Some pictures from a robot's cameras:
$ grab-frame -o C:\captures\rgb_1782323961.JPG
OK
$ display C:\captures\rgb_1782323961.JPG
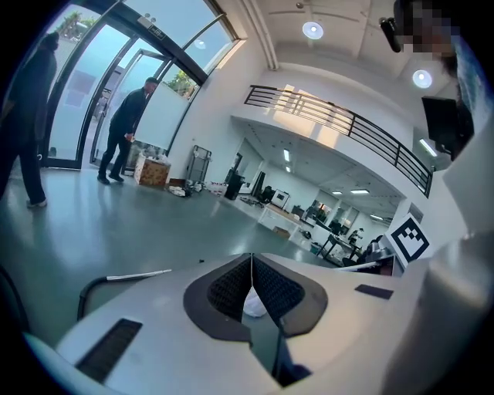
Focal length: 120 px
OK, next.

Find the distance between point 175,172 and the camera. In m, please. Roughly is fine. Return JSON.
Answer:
{"estimate_m": 2.5}
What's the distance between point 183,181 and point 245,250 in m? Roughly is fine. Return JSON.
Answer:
{"estimate_m": 2.4}
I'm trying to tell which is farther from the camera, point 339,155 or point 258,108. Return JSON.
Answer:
{"estimate": "point 258,108"}
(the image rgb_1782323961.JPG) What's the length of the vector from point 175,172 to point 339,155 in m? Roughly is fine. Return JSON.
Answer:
{"estimate_m": 4.0}
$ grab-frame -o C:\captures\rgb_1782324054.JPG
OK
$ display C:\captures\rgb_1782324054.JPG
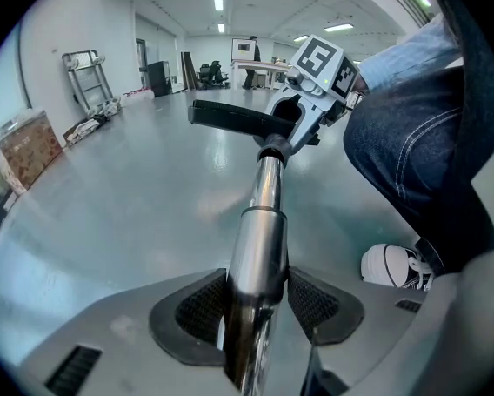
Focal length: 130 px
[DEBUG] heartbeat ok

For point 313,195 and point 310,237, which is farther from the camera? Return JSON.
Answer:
{"estimate": "point 313,195"}
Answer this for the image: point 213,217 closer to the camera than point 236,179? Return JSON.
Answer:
{"estimate": true}
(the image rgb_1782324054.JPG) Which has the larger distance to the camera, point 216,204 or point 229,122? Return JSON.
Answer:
{"estimate": "point 216,204"}
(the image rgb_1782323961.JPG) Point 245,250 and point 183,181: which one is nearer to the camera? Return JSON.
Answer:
{"estimate": "point 245,250"}
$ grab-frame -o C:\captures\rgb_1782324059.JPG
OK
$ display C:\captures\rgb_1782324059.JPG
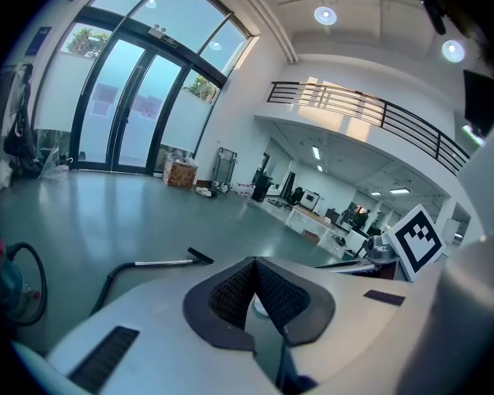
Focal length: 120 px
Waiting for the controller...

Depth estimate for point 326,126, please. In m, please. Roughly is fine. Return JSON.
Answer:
{"estimate_m": 2.1}
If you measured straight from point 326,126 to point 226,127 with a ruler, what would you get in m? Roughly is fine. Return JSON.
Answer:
{"estimate_m": 2.4}
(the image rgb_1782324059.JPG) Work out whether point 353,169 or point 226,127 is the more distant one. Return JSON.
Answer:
{"estimate": "point 353,169"}
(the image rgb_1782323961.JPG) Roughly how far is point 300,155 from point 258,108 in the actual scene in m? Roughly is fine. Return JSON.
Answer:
{"estimate_m": 2.5}
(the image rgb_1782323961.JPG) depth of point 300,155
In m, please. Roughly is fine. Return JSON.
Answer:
{"estimate_m": 4.3}
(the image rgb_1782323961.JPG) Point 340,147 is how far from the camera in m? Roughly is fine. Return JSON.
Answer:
{"estimate_m": 2.1}
